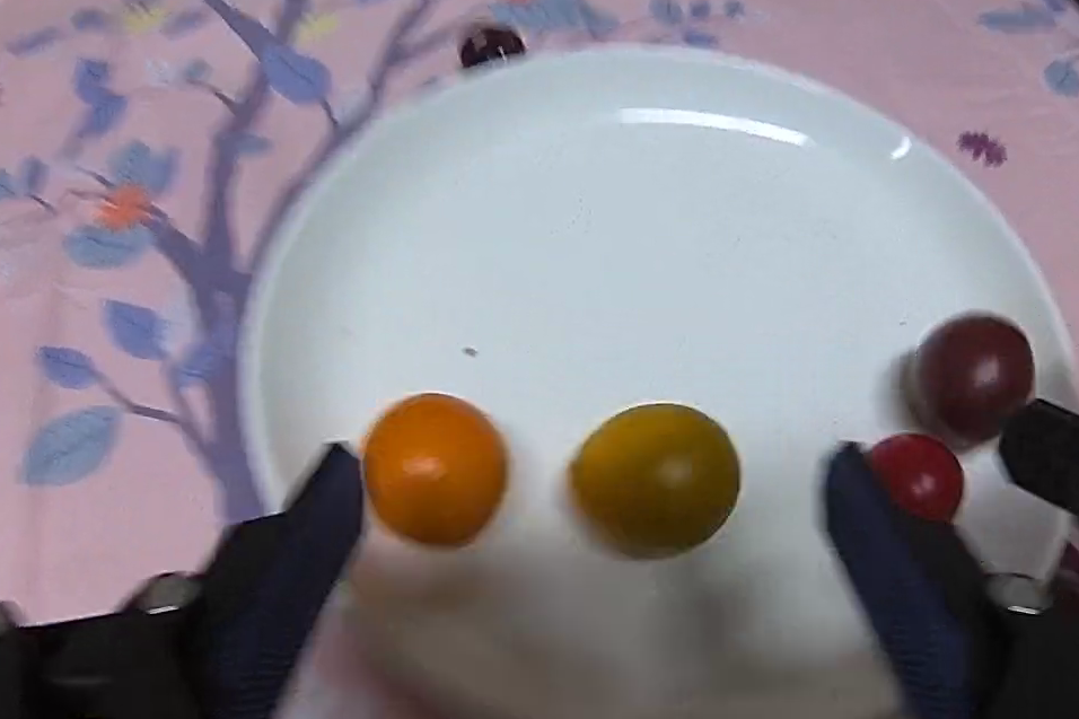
Query: If this image were rotated 180 degrees, on which side of the yellow-green cherry tomato at pixel <656, 478> would the round orange cherry tomato at pixel <436, 470> be, right or left?
Result: right
Query: Would it be a mistake to describe the yellow-green cherry tomato at pixel <656, 478> as being to the right of the round orange cherry tomato at pixel <436, 470> in this photo?
Result: no
